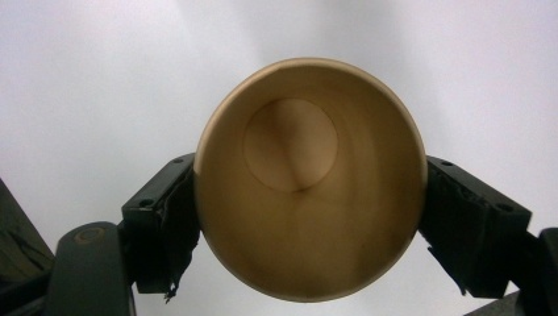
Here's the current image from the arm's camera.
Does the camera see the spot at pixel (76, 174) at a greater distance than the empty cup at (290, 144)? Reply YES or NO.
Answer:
YES
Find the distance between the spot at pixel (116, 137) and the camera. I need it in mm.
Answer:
237
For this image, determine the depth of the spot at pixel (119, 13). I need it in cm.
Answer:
21.9
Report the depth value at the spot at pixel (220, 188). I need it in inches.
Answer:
3.9
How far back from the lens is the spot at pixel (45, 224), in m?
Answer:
0.245
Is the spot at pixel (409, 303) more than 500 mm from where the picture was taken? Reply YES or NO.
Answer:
NO
